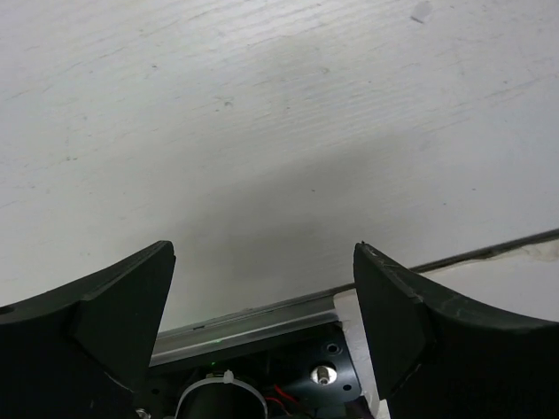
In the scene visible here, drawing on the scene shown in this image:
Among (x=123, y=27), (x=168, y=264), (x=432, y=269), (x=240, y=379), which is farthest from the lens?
(x=240, y=379)

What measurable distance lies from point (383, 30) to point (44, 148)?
196mm

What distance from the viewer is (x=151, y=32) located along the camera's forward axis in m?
0.17

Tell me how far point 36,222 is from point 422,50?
24.5cm

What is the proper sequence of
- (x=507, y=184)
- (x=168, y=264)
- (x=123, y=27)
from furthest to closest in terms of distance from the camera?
(x=507, y=184) → (x=123, y=27) → (x=168, y=264)

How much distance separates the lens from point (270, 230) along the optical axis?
0.21 m

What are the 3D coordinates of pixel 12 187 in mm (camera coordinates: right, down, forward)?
(-162, -13, 206)

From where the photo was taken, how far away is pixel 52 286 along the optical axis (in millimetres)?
234

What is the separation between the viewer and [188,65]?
179 millimetres

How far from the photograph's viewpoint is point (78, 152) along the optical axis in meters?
0.20

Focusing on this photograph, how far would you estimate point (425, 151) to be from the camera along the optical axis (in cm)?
19.4

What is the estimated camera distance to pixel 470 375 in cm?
6.3

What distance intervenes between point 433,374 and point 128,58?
0.19 m

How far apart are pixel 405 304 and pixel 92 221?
19.5cm

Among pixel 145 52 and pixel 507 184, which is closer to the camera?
pixel 145 52

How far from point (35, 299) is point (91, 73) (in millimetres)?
142

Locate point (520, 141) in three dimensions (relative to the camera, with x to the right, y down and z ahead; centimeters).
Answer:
(13.2, -3.7, 19.1)

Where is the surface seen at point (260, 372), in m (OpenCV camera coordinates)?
(-0.014, 0.121, 0.256)

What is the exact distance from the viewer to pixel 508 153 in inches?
7.64

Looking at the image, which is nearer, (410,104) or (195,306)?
(410,104)

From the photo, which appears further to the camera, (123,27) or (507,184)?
(507,184)

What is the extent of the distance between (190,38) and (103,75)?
51 millimetres

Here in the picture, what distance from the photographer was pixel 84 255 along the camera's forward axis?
0.22 metres
